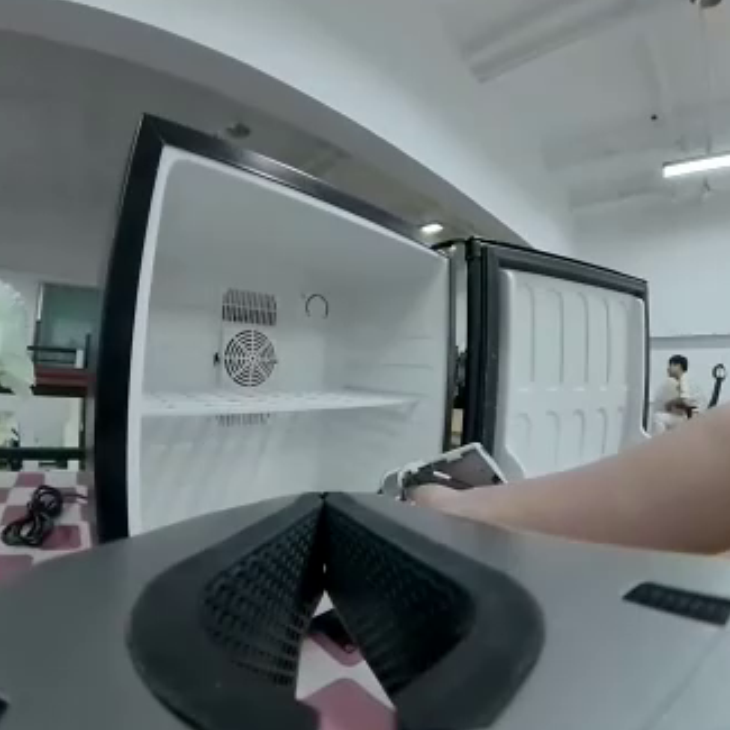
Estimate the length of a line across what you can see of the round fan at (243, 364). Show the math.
Physical size ≈ 7.7 cm
Opposite edges: (230, 378), (268, 340)
Size in the image = √((268 − 230)² + (378 − 340)²) = 54 px
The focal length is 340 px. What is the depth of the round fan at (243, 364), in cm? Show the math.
Depth = focal length × physical size ÷ size in the image = 340 × 7.7 ÷ 54 = 48.5 cm
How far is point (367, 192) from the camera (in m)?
3.713
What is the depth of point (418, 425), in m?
0.452
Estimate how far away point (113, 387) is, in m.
0.196
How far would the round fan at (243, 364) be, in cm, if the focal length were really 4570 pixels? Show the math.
Depth = focal length × physical size ÷ size in the image = 4570 × 7.7 ÷ 54 = 651.6 cm
